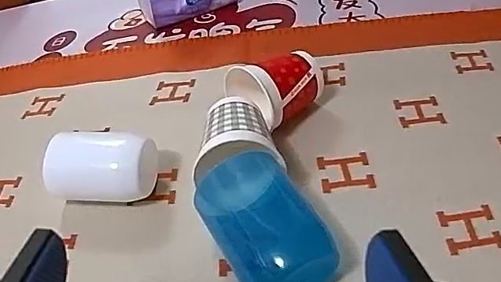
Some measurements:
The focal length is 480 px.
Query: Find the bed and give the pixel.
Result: I don't see a bed.
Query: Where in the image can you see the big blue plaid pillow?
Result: I can't spot any big blue plaid pillow.
Query: Find the checked paper cup. Give the pixel, then the depth in millimeters.
Result: (x=237, y=124), 383 mm
Query: Where in the image do you see a white cup, and how far from the camera (in millimeters)?
Result: (x=100, y=168), 401 mm
Query: Point to a blue plastic cup, then give the depth in millimeters.
Result: (x=265, y=231), 307 mm
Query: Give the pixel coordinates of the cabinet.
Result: I can't see the cabinet here.
Query: At which pixel can you see the red paper cup, and how far away, in millimeters?
Result: (x=285, y=81), 438 mm
